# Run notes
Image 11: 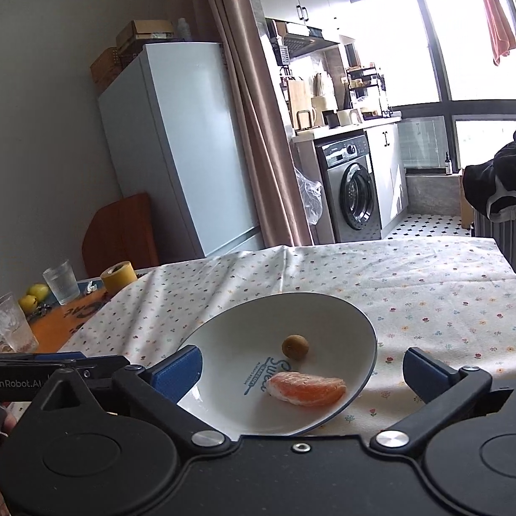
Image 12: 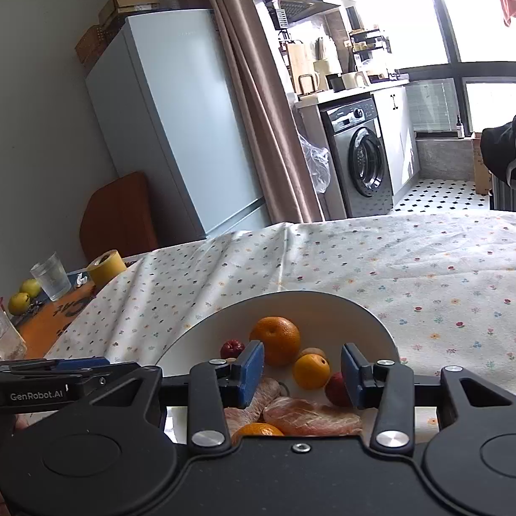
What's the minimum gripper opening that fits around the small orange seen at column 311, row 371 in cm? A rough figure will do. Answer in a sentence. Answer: I'd say 3 cm.
